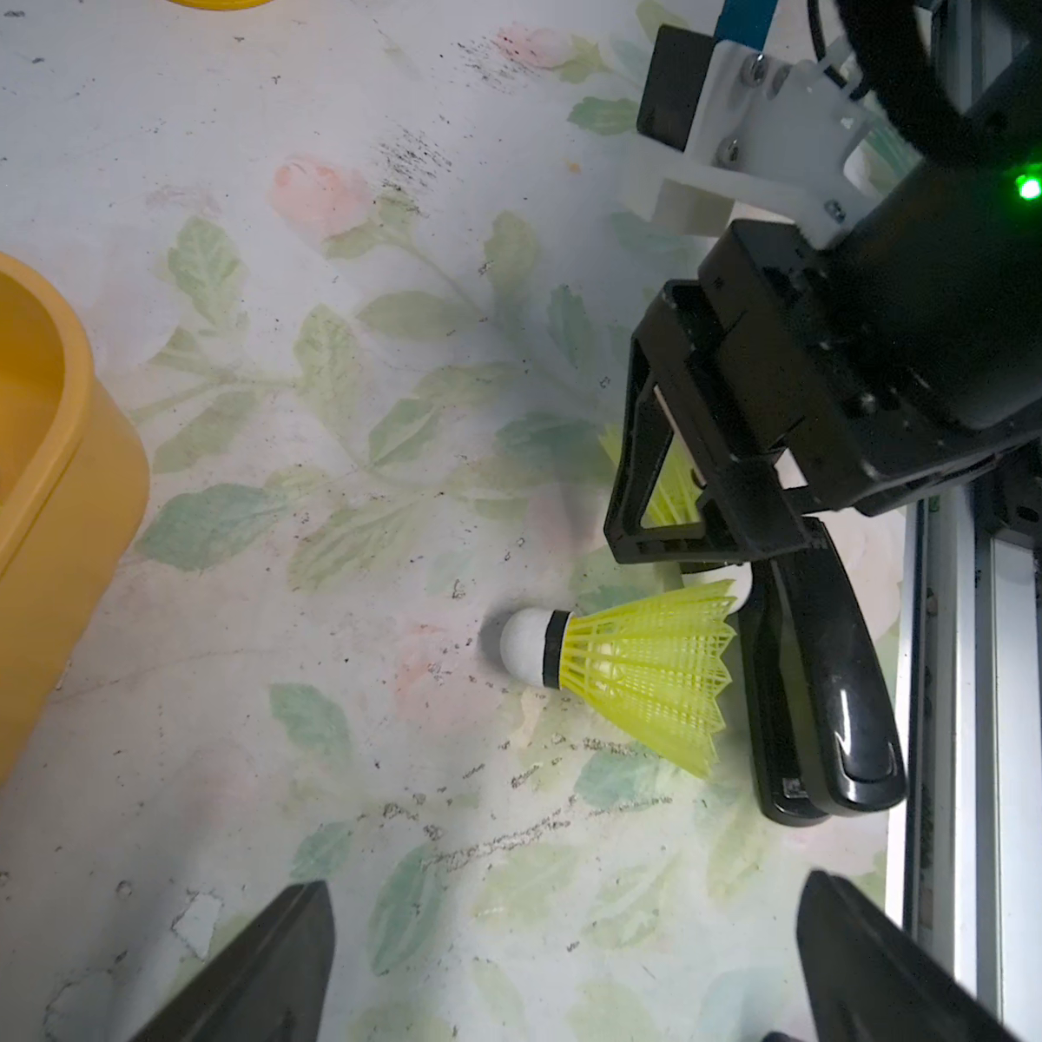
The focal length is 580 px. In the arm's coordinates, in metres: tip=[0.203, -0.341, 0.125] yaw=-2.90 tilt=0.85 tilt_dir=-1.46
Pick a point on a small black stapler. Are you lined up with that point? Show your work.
Small black stapler: pixel (821, 685)
Spot straight below the gripper: (515, 840)
Gap right in the image ≈ 0.096 m
Gap up in the image ≈ 0.044 m
Image right, in the arm's axes = (cos(yaw), sin(yaw)) = (cos(-2.90), sin(-2.90)) = (-0.971, -0.239)
Image up, in the arm's axes = (-sin(yaw), cos(yaw)) = (0.239, -0.971)
Move = gap right × image right + gap up × image up = 0.096 × (-0.971, -0.239) + 0.044 × (0.239, -0.971) = (-0.083, -0.066) m
Target = tip + move = (0.203, -0.341) + (-0.083, -0.066) = (0.120, -0.407) m
Distance to move = √((-0.083)² + (-0.066)²) = 0.106 m
Lined up (within 0.02 m)? 0.106 ≥ 0.02, so no
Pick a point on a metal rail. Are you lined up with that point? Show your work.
Metal rail: pixel (1012, 723)
Spot straight below the gripper: (515, 840)
Gap right in the image ≈ 0.206 m
Gap up in the image ≈ 0.039 m
Image right, in the arm's axes = (cos(yaw), sin(yaw)) = (cos(-2.90), sin(-2.90)) = (-0.971, -0.239)
Image up, in the arm's axes = (-sin(yaw), cos(yaw)) = (0.239, -0.971)
Move = gap right × image right + gap up × image up = 0.206 × (-0.971, -0.239) + 0.039 × (0.239, -0.971) = (-0.191, -0.087) m
Target = tip + move = (0.203, -0.341) + (-0.191, -0.087) = (0.012, -0.428) m
Distance to move = √((-0.191)² + (-0.087)²) = 0.210 m
Lined up (within 0.02 m)? 0.210 ≥ 0.02, so no
